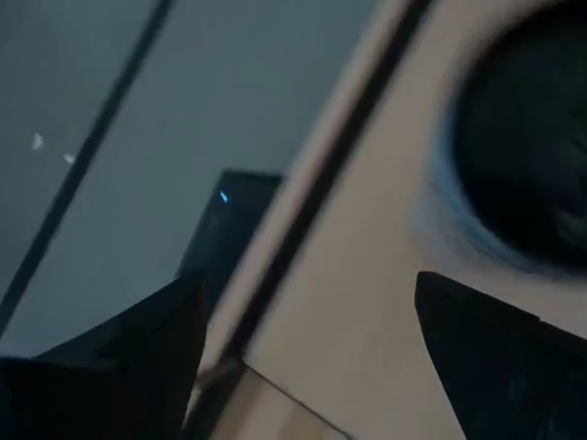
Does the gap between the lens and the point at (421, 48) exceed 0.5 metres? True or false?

false

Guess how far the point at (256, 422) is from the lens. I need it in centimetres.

Its depth is about 27.4 centimetres.

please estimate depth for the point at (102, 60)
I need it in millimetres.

Approximately 1436 millimetres.

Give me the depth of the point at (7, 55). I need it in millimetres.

The camera is 1559 millimetres from the point at (7, 55).

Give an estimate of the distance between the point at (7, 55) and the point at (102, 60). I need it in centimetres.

Around 46.5 centimetres, point to point.

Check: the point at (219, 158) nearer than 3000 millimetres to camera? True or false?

true

